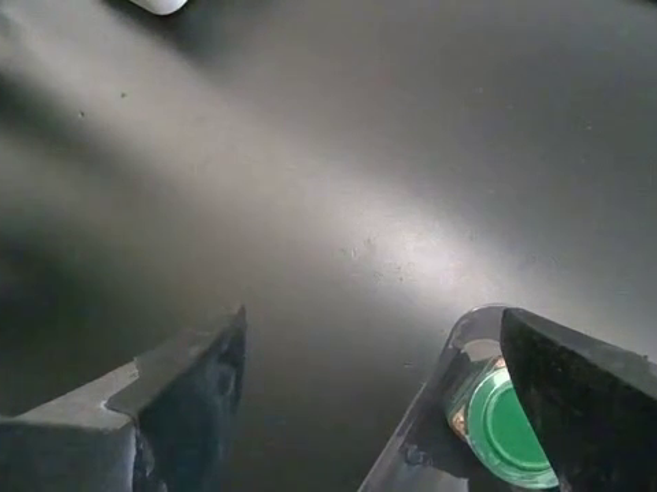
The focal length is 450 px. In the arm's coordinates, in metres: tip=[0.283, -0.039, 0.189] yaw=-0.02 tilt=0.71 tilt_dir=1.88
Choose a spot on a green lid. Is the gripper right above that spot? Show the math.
Green lid: pixel (508, 422)
Where the gripper would land: (431, 363)
Offset right in the image ~ 0.035 m
Offset up in the image ~ -0.028 m
Image right, in the arm's axes = (cos(yaw), sin(yaw)) = (cos(-0.02), sin(-0.02)) = (1.000, -0.020)
Image up, in the arm's axes = (-sin(yaw), cos(yaw)) = (0.020, 1.000)
Move = offset right * image right + offset up * image up = 0.035 * (1.000, -0.020) + (-0.028) * (0.020, 1.000) = (0.034, -0.029) m
New position = tip + move = (0.283, -0.039) + (0.034, -0.029) = (0.317, -0.068) m
Distance to move = sqrt(0.034**2 + (-0.029)**2) = 0.045 m
Lined up (within 0.02 m)? 0.045 >= 0.02, so no
